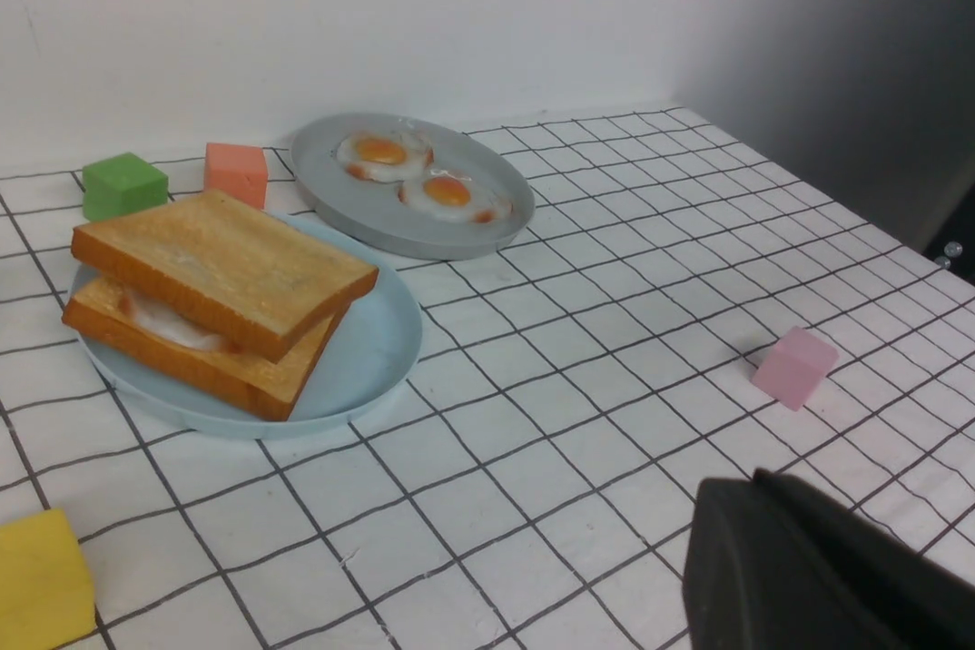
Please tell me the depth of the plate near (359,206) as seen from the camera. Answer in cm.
61.1 centimeters.

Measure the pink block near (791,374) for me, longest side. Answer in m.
0.051 meters.

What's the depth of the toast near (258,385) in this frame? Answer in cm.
40.5 centimeters.

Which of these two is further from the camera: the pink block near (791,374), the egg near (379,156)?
The egg.

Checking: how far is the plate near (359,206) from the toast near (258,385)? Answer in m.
0.240 meters.

